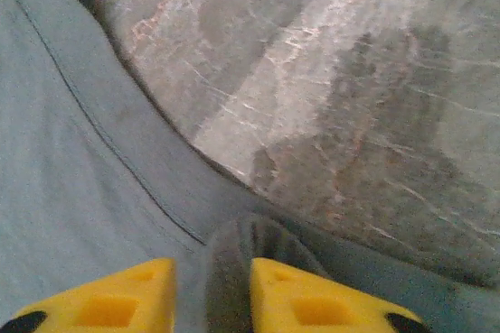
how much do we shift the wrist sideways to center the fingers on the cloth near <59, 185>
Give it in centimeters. Something like 6.9 cm left.
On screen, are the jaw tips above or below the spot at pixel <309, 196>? In the picture, the jaw tips are below the spot at pixel <309, 196>.
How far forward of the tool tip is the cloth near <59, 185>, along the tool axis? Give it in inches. 2.5 in from the fingertips.
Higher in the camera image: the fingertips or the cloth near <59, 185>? The cloth near <59, 185> is higher in the camera image.
